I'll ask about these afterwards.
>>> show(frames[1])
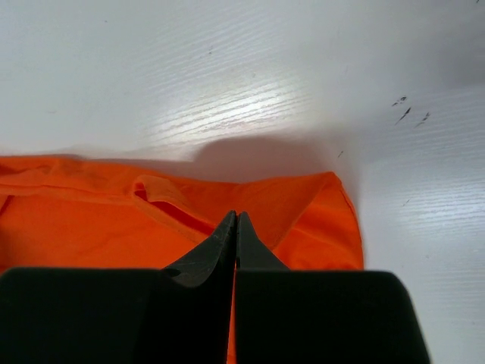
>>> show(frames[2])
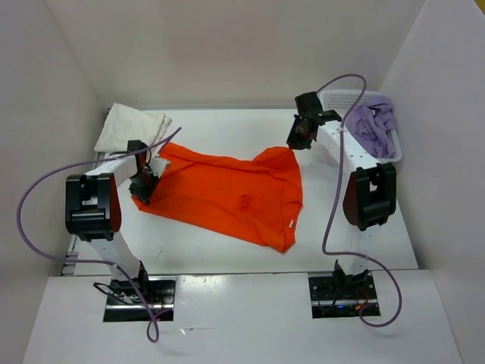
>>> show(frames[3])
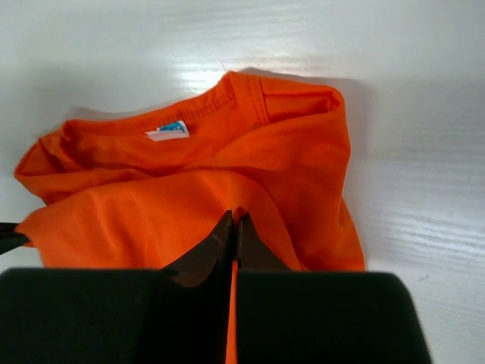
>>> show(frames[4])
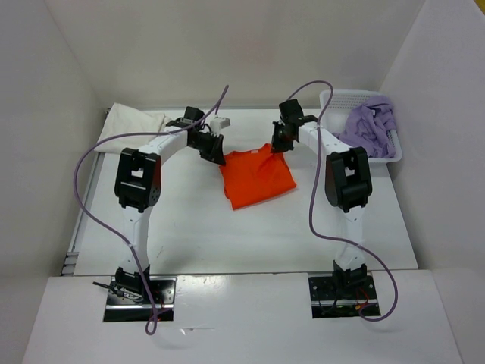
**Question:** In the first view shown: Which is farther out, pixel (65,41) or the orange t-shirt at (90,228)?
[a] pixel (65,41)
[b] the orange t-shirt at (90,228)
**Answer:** b

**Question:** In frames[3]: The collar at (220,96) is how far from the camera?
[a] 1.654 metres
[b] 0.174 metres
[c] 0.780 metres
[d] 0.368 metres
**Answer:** b

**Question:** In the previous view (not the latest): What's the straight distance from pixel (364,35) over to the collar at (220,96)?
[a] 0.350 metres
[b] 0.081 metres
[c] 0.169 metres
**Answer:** b

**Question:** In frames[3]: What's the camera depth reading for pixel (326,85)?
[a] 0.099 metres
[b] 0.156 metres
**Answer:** b

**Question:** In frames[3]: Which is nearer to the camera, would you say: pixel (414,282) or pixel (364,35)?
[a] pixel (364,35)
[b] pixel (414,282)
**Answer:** a

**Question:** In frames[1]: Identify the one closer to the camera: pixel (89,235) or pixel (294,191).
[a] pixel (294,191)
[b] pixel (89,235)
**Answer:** a

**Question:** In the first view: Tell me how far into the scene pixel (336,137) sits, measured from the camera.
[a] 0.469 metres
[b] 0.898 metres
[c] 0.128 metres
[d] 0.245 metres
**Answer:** d

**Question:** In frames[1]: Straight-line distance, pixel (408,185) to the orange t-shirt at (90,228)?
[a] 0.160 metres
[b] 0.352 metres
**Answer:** b

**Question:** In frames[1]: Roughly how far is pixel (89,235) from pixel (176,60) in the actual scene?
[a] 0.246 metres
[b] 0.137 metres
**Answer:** a

